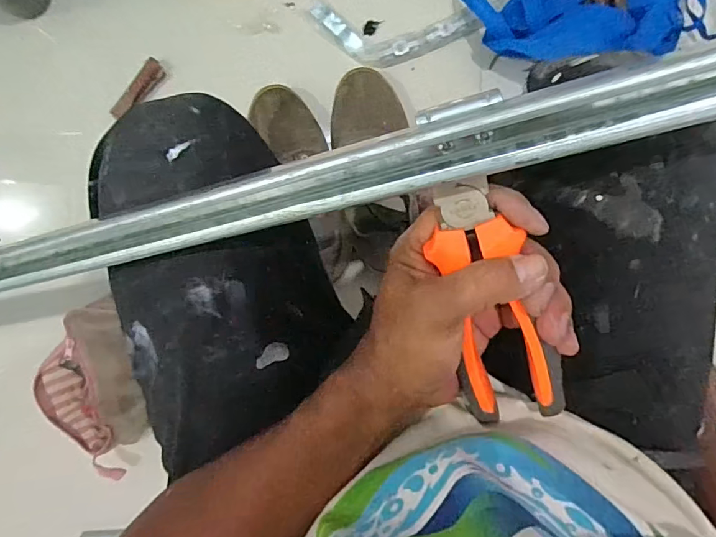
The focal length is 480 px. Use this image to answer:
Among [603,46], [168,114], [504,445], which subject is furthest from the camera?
[603,46]

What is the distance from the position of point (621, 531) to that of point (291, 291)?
0.758 feet

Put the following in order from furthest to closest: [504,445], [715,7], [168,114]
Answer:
[715,7] → [168,114] → [504,445]

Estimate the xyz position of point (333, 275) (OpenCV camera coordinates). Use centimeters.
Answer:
(-3.7, 0.6, 68.4)

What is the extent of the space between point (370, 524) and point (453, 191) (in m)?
0.18

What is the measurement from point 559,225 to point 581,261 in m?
0.03

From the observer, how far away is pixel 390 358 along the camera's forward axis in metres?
0.28

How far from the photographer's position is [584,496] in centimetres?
26.3

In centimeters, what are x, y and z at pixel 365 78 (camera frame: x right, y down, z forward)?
(0.9, -26.6, 64.1)

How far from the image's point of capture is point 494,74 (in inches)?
27.52

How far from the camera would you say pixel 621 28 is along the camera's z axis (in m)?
0.61

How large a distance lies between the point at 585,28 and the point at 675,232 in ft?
1.45

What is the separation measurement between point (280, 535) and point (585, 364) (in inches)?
8.74

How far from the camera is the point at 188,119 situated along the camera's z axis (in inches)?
12.37

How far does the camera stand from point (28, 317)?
114.1cm

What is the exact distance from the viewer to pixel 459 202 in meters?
0.27

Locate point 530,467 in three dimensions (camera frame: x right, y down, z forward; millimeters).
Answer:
(90, 103, 274)

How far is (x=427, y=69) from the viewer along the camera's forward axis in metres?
0.70

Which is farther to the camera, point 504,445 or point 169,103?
point 169,103

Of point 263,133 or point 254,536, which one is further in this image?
point 263,133

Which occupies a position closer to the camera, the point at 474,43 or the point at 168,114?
the point at 168,114

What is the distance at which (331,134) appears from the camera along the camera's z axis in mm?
672

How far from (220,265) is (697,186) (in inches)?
11.87
